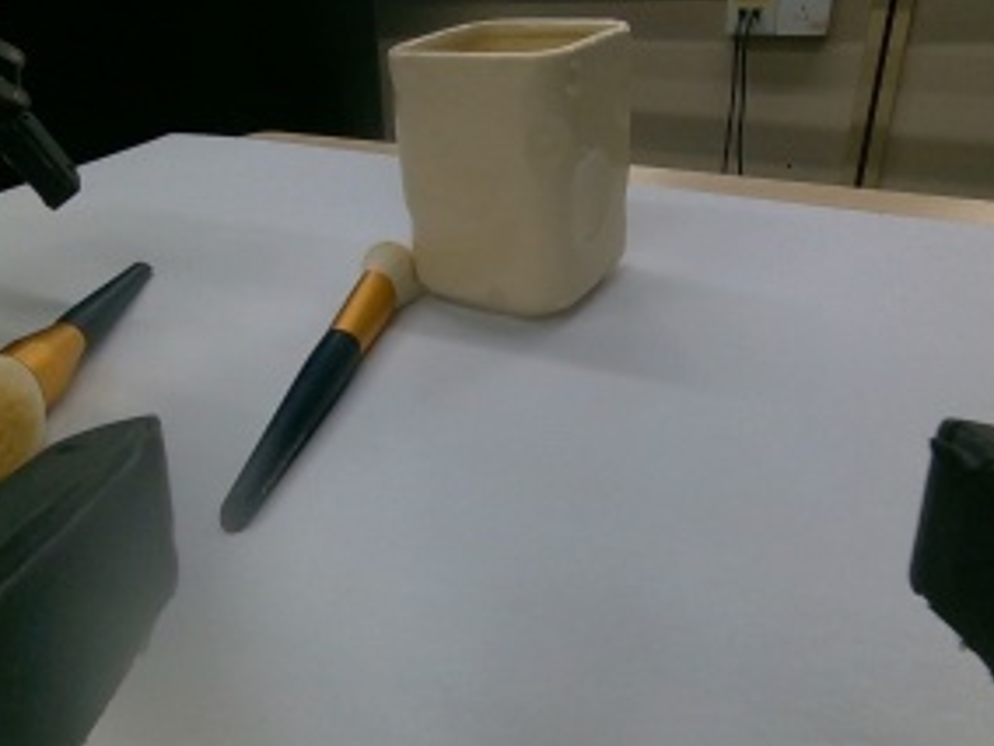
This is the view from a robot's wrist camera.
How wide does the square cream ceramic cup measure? 97 mm
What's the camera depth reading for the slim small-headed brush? 278 mm
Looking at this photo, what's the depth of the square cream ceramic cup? 289 mm
